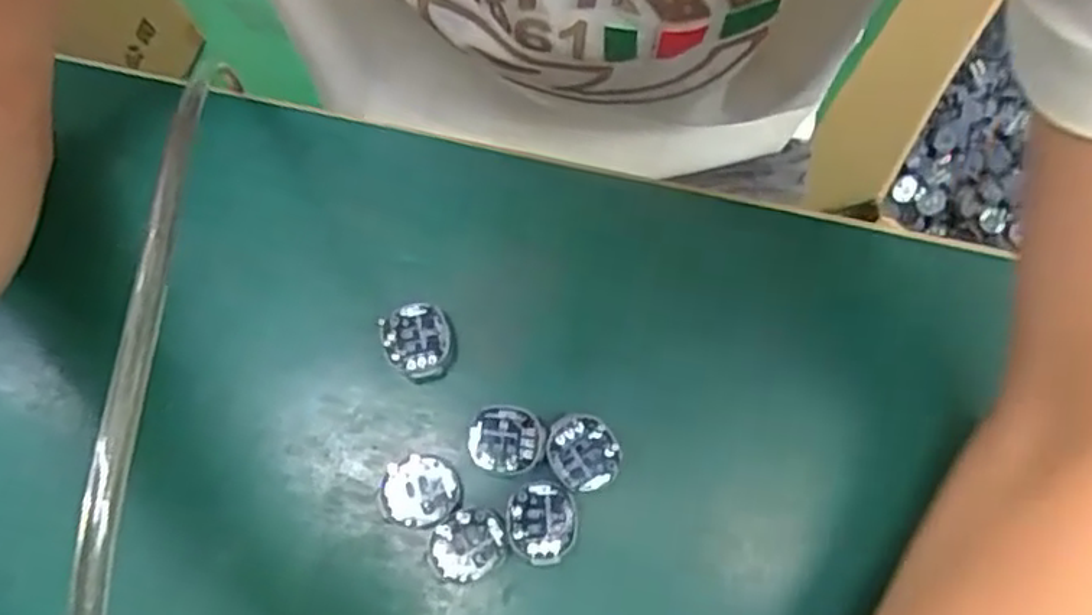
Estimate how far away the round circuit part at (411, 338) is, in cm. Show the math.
Edge pixels: (415, 302), (415, 382)
Actual span ≈ 3.0 cm
Span in the image = 382 − 302 = 80 px
Focal length ≈ 860 px
Distance from the camera = focal length × actual span ÷ span in the image = 860 × 3.0 ÷ 80 = 32.2 cm
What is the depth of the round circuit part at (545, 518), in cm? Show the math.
Edge pixels: (541, 480), (541, 566)
Actual span ≈ 3.1 cm
Span in the image = 566 − 480 = 86 px
Distance from the camera = focal length × actual span ÷ span in the image = 860 × 3.1 ÷ 86 = 31.0 cm
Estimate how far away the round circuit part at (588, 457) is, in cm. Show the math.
Edge pixels: (583, 413), (583, 492)
Actual span ≈ 2.9 cm
Span in the image = 492 − 413 = 79 px
Distance from the camera = focal length × actual span ÷ span in the image = 860 × 2.9 ÷ 79 = 31.6 cm
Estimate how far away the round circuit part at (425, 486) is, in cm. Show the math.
Edge pixels: (378, 490), (463, 490)
Actual span ≈ 3.0 cm
Span in the image = 463 − 378 = 85 px
Distance from the camera = focal length × actual span ÷ span in the image = 860 × 3.0 ÷ 85 = 30.4 cm
